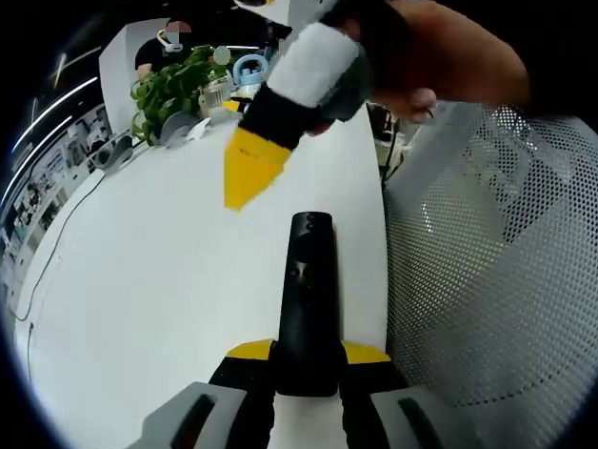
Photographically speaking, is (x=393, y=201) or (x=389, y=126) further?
(x=389, y=126)

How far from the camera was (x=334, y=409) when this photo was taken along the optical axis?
8.4 centimetres

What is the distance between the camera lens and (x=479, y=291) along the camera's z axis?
79 millimetres

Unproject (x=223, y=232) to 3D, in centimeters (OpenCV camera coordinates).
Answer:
(-7.8, 0.7, 19.7)

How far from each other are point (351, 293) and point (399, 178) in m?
0.150

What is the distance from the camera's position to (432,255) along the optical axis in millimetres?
129

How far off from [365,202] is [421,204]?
0.226 ft

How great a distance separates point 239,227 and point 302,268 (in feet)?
0.313

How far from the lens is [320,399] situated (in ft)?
0.295

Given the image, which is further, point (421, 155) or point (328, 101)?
point (421, 155)

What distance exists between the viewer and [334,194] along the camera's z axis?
0.229 m

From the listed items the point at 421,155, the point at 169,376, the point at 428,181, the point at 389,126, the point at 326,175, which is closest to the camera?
the point at 169,376

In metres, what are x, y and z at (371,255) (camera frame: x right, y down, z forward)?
(0.064, 0.027, 0.167)

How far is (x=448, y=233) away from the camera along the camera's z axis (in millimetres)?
120

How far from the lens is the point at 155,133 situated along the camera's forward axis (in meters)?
0.430

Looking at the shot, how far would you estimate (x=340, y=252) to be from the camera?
172mm

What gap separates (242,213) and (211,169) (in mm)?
140

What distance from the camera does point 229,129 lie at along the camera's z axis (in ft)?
1.482

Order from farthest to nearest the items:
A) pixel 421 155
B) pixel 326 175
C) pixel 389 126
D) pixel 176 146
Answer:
pixel 389 126 → pixel 176 146 → pixel 326 175 → pixel 421 155

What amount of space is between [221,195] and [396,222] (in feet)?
0.679

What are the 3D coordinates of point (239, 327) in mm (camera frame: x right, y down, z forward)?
(-44, 74, 128)

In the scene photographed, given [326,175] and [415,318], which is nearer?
[415,318]

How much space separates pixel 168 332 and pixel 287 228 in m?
0.146
